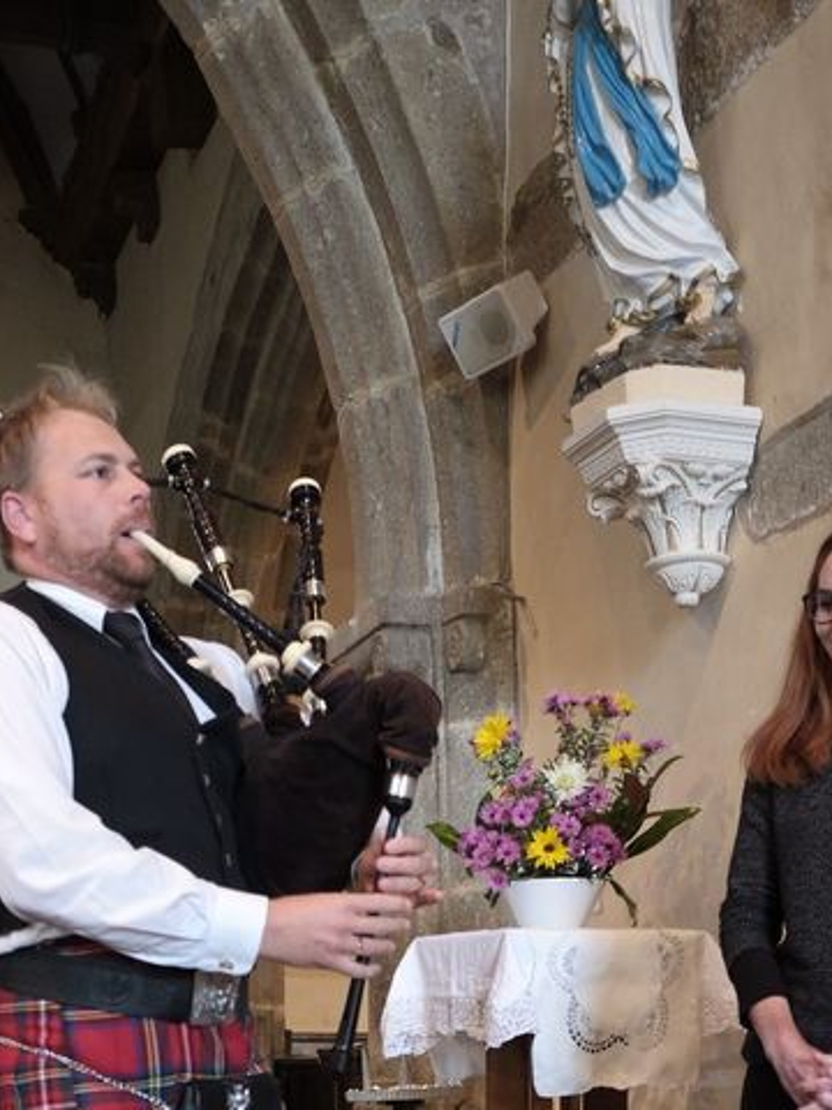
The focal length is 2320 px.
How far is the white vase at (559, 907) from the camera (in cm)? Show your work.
Edges: (504, 892), (600, 891)
Real size ≈ 15.0 cm
Size in pixels = √((600 − 504)² + (892 − 891)²) = 96 px
Distance = focal length × real size / size in pixels = 2320 × 15.0 / 96 = 362.5 cm
